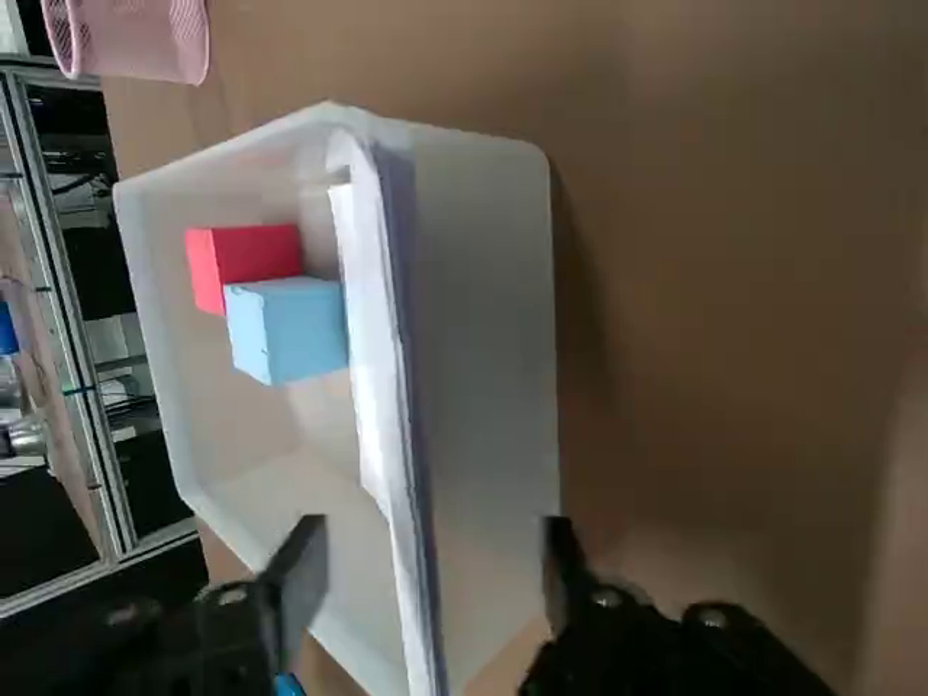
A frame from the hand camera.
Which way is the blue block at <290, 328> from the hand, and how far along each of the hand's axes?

Left: 10.7 cm; up: 4.2 cm; forward: 20.7 cm.

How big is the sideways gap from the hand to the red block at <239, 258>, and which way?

Left: 15.3 cm.

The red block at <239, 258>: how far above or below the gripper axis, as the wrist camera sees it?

Up: 8.8 cm.

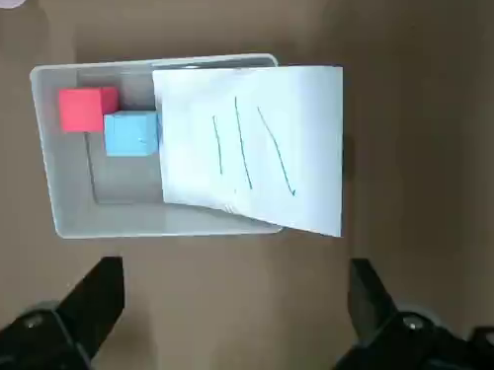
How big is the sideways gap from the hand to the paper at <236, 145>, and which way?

Left: 3.0 cm.

